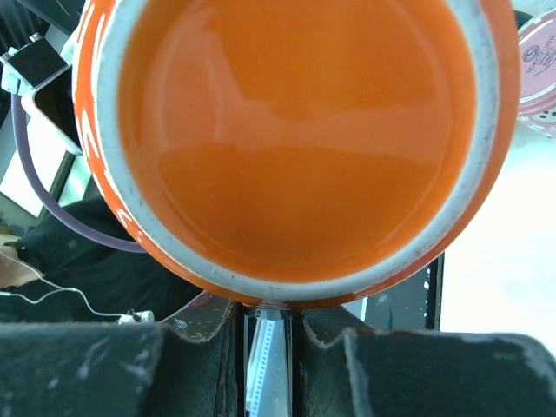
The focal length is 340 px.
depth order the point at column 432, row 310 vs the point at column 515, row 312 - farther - The point at column 432, row 310.
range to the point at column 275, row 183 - 84 millimetres.
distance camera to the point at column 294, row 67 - 77 millimetres.
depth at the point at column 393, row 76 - 77 millimetres.
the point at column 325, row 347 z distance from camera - 42 millimetres.
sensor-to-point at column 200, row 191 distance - 83 millimetres.
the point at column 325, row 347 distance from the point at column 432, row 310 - 431 millimetres.
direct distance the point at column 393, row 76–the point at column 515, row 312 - 344 millimetres.
